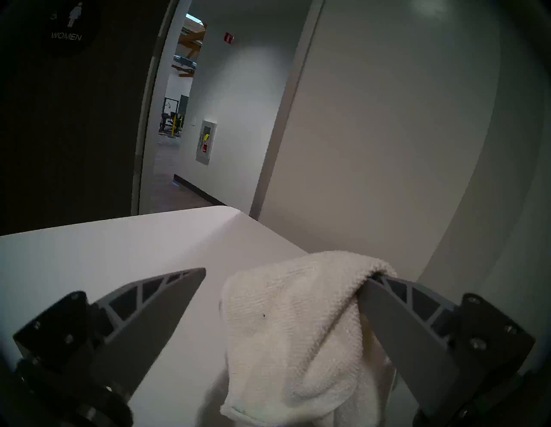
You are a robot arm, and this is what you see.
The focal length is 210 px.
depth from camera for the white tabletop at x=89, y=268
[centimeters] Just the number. 22.4
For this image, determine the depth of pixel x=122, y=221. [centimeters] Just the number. 33.8
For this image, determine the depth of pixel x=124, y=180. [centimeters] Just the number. 106.9
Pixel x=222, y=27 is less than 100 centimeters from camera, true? No
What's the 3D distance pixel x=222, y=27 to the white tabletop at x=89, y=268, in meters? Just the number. 3.656
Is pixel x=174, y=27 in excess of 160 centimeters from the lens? No
